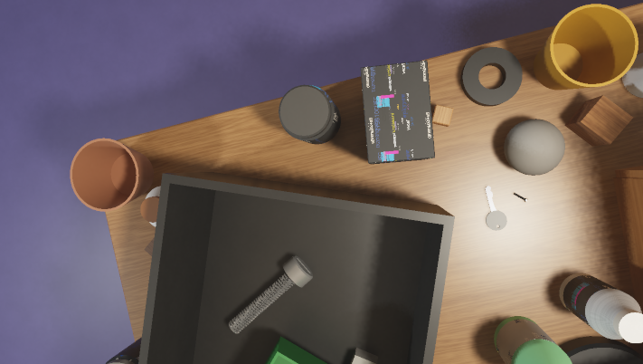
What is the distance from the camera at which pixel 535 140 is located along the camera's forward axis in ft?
2.069

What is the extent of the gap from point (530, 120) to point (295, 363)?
0.389 m

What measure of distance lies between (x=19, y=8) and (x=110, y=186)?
3.327 ft

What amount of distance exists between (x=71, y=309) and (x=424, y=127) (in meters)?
1.272

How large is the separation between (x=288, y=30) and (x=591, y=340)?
3.275ft

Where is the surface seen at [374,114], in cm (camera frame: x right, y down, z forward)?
(5.3, -6.7, 55.1)

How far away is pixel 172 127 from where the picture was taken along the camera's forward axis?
744mm

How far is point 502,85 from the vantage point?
67.8cm

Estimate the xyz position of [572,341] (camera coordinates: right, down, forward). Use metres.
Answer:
(0.306, 0.194, 0.685)

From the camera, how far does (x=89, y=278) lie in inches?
57.59

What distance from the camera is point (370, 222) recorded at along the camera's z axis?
2.348 ft

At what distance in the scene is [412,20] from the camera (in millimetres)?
1353

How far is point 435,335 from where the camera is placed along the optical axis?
0.545 m

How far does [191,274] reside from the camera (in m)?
0.685

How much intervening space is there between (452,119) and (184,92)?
2.947 feet

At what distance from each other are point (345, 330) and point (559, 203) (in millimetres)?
312

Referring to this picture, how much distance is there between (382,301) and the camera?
0.717 meters

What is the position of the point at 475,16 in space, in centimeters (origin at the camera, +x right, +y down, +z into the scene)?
(36.8, -39.5, 133.7)

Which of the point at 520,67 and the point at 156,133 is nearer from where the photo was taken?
the point at 520,67
